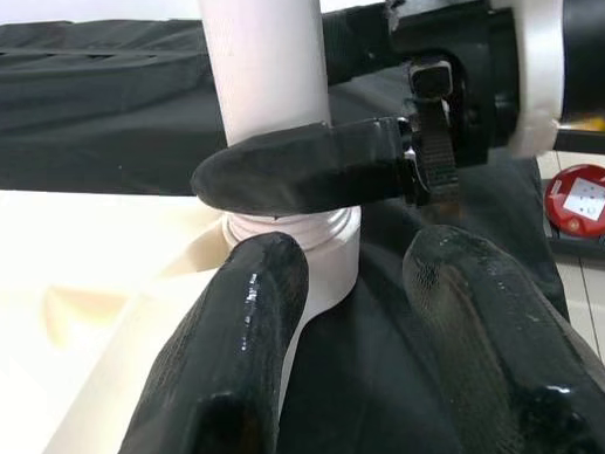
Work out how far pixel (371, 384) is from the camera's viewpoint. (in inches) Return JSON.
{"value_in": 7.4}
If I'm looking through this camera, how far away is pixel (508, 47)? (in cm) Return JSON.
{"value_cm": 12.7}
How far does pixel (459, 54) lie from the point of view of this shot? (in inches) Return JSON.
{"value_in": 5.1}
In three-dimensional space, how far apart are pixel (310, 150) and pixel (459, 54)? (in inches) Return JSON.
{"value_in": 2.0}
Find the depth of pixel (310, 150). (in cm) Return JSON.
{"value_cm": 14.4}
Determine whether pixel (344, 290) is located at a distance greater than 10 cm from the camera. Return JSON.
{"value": true}
